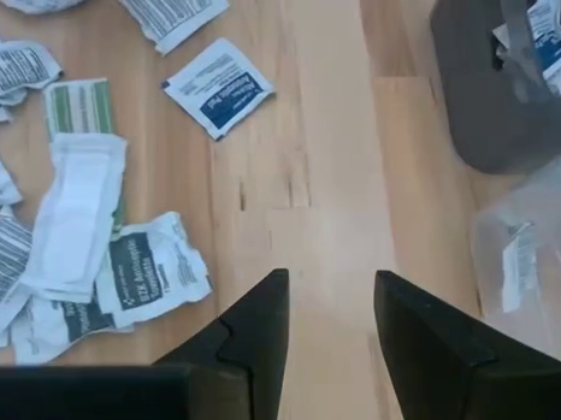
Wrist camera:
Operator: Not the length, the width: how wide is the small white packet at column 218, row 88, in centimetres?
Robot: 4.8 cm
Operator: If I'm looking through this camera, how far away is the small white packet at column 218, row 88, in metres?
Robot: 0.221 m
